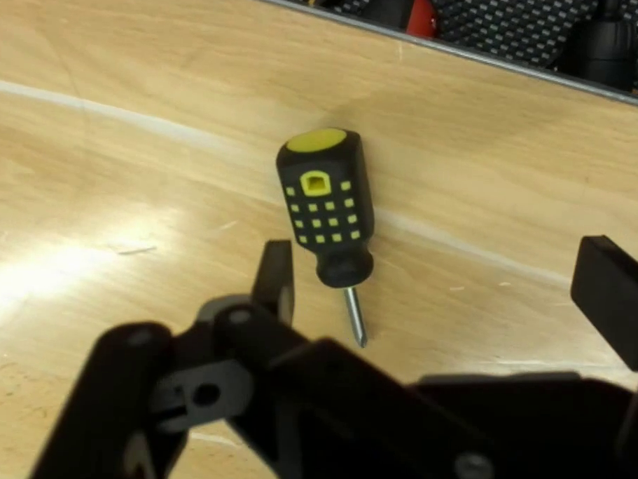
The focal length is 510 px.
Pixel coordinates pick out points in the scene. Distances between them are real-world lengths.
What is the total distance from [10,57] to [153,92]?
0.201 feet

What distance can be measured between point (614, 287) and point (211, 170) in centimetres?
15.7

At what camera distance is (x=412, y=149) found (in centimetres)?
19.8

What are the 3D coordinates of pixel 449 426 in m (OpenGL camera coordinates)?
(0.019, -0.027, -0.072)

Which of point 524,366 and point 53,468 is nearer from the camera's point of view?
point 53,468

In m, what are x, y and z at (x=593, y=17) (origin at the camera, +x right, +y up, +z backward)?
(0.147, 0.119, -0.265)

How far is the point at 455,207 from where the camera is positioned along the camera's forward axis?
0.669ft

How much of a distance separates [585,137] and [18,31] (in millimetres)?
223

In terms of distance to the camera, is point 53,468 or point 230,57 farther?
point 230,57

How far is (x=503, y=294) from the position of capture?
0.215 metres

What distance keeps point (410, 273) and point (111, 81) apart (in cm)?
14.4

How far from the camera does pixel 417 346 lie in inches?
9.19

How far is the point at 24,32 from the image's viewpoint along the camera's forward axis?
215mm

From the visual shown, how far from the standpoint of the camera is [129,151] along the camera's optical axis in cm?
22.3

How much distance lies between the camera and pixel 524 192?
19.6cm

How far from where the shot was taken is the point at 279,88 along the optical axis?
0.653 ft

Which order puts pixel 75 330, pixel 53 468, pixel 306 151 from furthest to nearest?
pixel 75 330 → pixel 306 151 → pixel 53 468

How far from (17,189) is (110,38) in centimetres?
8.6

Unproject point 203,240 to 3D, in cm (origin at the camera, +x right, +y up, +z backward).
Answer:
(-5.0, -0.1, -23.2)

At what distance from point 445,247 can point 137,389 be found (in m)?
0.149

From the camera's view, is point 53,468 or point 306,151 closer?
point 53,468

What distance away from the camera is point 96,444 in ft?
0.262

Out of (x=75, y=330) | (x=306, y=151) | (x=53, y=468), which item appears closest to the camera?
(x=53, y=468)
